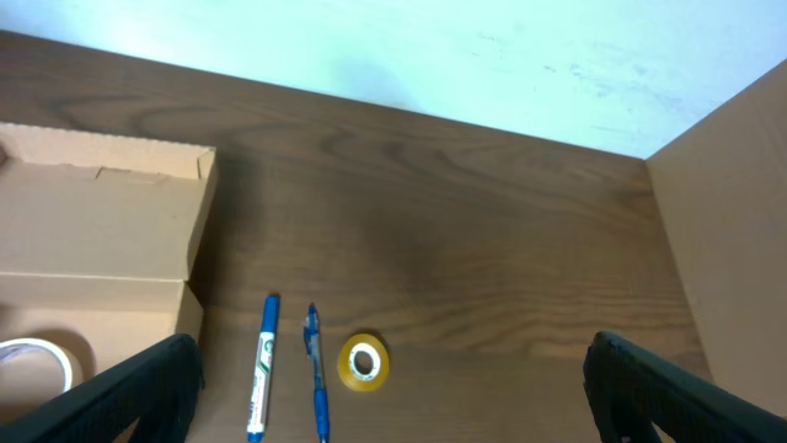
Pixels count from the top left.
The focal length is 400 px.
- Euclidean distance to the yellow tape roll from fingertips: 0.348 m
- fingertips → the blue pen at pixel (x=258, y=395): 0.350 m
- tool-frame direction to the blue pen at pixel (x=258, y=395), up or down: down
